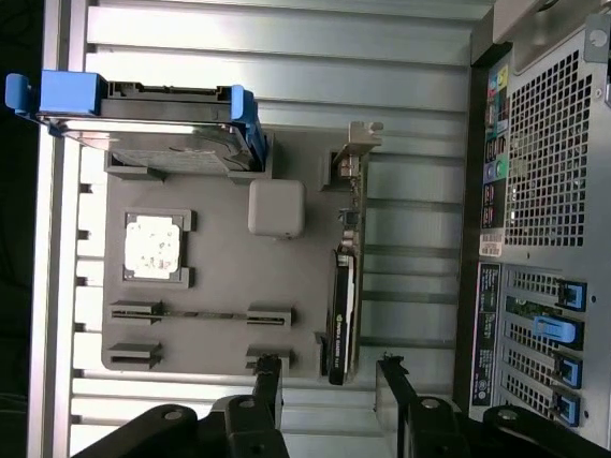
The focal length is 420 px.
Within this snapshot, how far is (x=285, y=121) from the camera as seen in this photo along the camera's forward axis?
0.367m

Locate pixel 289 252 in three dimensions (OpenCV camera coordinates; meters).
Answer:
(-0.014, 0.020, 0.359)

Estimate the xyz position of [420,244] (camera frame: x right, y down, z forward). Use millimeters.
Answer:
(99, 13, 366)

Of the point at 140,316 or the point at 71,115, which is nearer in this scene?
the point at 71,115

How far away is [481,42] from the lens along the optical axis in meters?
0.336

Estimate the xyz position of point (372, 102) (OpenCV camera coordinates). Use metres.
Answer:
(0.057, -0.109, 0.368)

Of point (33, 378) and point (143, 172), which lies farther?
point (33, 378)

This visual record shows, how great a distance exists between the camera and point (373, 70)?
36.8 cm

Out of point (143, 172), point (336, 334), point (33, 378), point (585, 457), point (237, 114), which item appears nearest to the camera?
point (585, 457)

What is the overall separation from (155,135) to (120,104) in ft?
0.071

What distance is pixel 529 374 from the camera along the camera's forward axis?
0.970 ft

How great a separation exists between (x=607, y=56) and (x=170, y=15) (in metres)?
0.323

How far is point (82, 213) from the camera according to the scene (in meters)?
0.362

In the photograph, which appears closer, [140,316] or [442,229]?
[140,316]

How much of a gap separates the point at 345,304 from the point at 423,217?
0.421ft

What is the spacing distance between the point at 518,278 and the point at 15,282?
1333mm

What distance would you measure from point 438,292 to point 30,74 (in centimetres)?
132.6

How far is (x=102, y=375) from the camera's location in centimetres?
36.3

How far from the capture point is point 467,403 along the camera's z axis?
346 millimetres

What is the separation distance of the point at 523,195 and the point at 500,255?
0.048 metres

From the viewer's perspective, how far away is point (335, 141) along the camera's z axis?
0.363 metres

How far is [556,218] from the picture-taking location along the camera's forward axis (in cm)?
24.7

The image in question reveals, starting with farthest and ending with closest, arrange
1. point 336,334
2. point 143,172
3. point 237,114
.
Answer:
point 143,172 → point 336,334 → point 237,114
